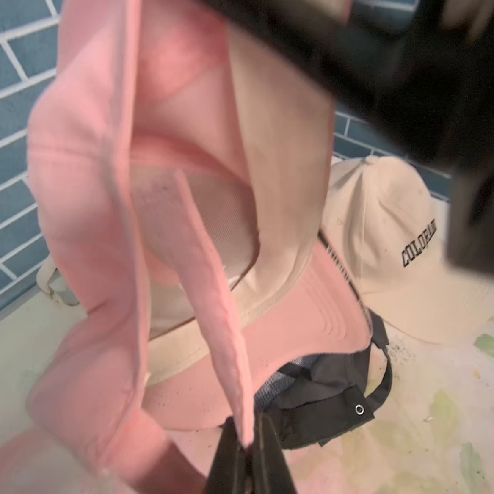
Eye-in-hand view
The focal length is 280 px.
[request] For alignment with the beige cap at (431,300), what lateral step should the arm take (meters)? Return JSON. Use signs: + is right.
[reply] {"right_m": 0.240}
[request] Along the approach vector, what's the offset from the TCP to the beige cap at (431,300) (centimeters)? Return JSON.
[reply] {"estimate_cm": 24.1}
